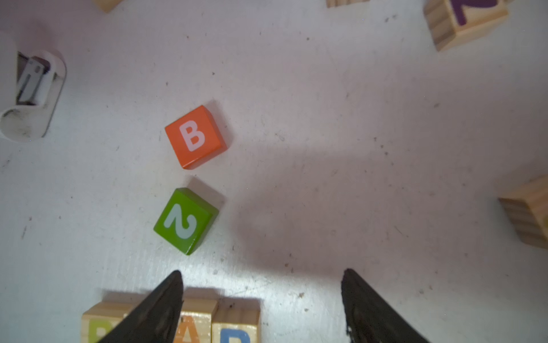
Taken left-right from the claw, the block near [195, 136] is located 5.0 centimetres to the left.
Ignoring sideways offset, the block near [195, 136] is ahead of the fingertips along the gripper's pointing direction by 6.5 centimetres.
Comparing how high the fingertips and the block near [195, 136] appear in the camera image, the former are lower.
